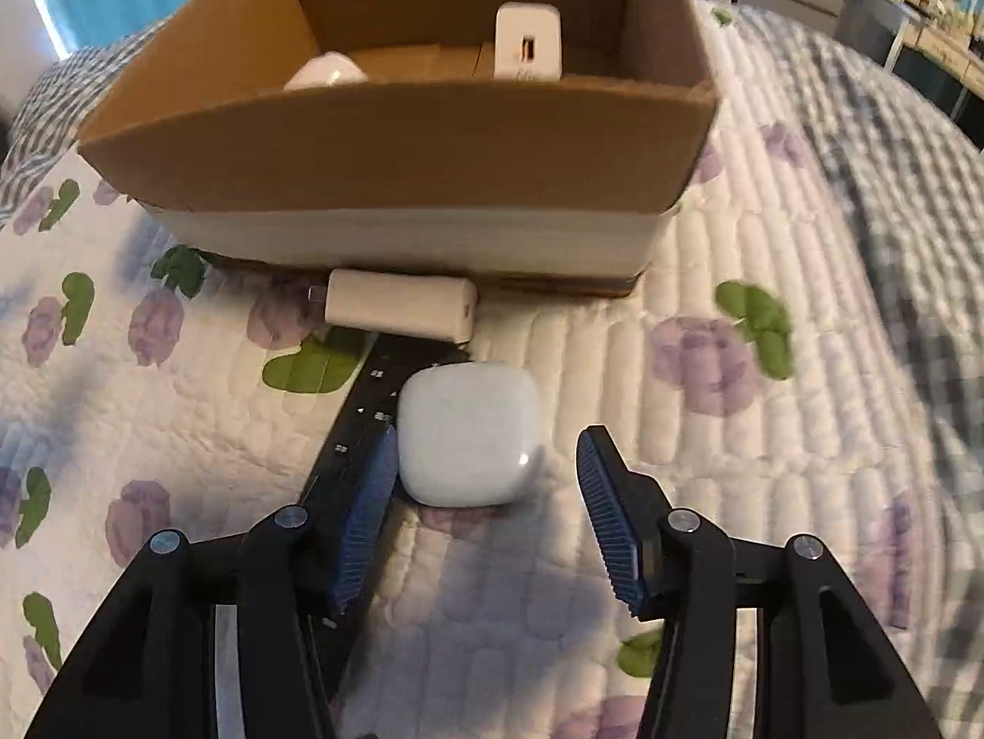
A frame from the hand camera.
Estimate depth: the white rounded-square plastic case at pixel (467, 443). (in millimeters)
122 millimeters
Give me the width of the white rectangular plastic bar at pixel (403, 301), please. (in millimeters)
21 millimeters
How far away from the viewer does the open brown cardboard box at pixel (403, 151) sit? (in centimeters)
10.8 centimeters
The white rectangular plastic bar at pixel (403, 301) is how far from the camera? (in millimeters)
157 millimeters
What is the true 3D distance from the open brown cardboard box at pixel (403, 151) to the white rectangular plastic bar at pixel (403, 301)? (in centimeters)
6.2 centimeters
